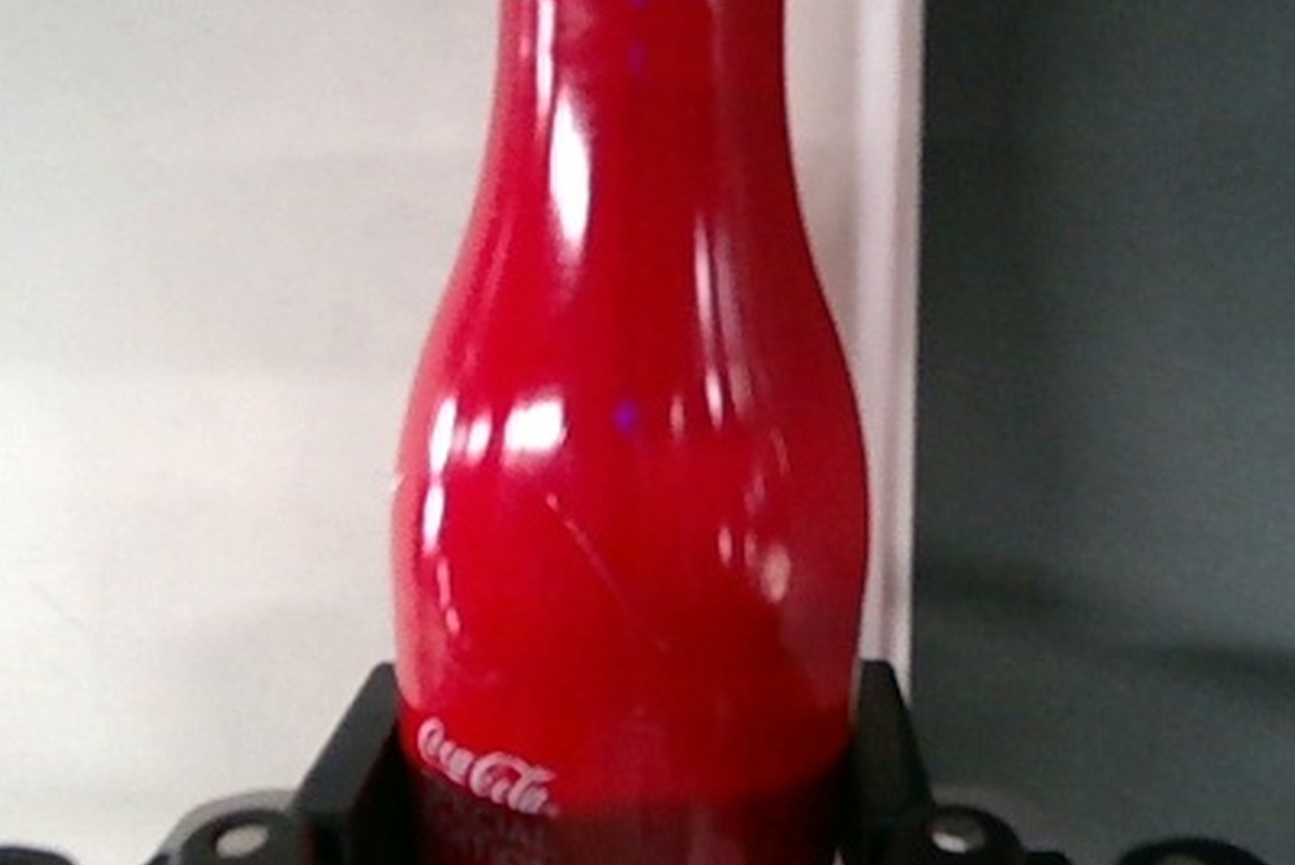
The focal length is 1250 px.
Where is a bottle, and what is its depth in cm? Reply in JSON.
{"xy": [632, 464], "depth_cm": 10.8}
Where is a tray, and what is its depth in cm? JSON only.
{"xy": [66, 82], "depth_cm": 19.4}
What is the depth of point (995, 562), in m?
0.172
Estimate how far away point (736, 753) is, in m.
0.116
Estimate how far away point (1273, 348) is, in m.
0.159
